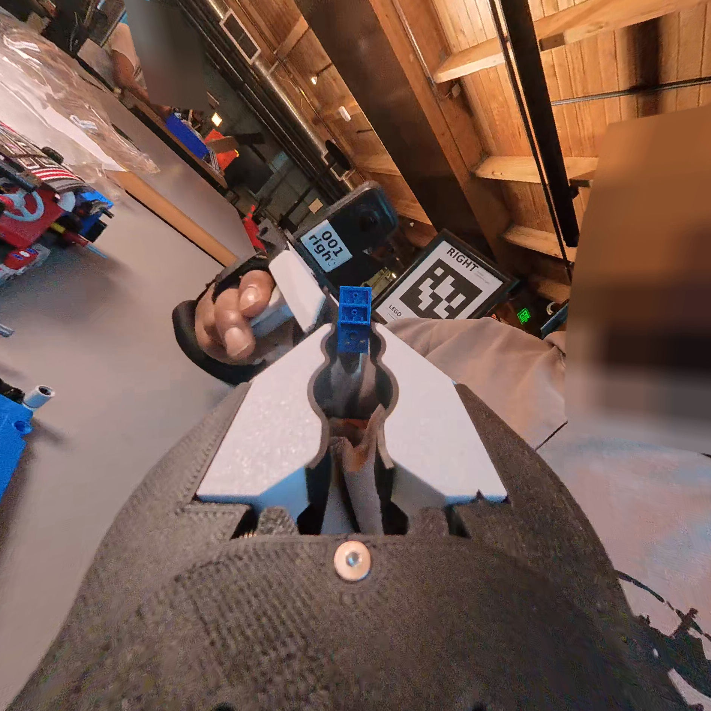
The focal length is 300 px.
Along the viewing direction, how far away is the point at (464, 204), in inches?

Estimated at 166.6 inches.

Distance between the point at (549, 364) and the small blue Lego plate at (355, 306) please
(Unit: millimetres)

~274 millimetres

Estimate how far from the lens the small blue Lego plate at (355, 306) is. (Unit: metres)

That's 0.140 metres.

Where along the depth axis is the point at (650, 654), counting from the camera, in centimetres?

Depth: 17.4 centimetres.

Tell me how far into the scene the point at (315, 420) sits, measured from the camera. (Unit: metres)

Looks like 0.082 metres.

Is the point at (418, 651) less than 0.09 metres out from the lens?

yes

